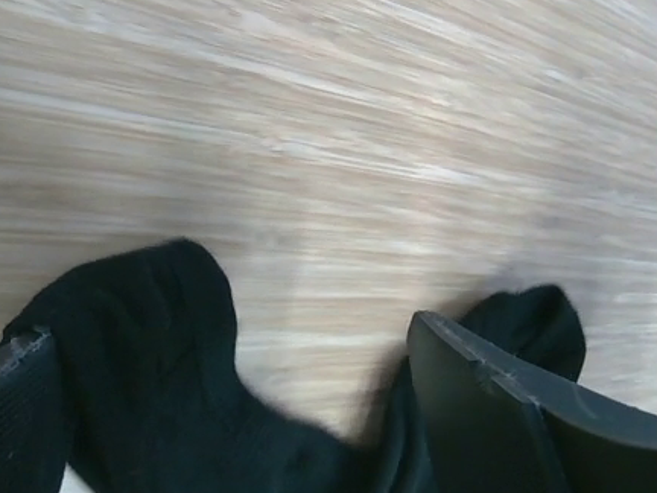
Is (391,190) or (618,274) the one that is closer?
(391,190)

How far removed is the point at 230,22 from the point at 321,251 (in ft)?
0.254

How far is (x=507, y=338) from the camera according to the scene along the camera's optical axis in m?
0.250

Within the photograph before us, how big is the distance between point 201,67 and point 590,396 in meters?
0.127

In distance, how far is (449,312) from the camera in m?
0.244

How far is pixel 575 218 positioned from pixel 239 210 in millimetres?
180

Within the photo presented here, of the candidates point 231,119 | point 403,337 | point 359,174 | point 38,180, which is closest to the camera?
point 38,180

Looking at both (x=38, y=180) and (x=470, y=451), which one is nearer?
(x=470, y=451)

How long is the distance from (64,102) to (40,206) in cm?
2.7

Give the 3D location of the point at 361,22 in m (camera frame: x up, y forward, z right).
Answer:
(0.074, 0.199, 0.010)

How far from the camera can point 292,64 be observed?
7.25 inches

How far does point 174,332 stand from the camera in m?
0.162

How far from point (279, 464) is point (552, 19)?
21.2cm

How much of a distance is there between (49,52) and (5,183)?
0.034 metres

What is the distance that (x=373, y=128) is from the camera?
0.680 ft

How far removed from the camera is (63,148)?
0.474 feet

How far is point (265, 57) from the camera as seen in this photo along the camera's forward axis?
0.583 ft

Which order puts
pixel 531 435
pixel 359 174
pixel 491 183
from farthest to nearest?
pixel 491 183
pixel 359 174
pixel 531 435

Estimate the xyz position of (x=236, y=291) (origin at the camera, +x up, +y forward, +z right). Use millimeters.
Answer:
(-14, 182, -28)

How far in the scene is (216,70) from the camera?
168 millimetres

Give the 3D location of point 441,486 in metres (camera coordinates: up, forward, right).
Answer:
(-0.049, 0.126, 0.023)

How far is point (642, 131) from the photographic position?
32.0cm

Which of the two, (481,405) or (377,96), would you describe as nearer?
(481,405)
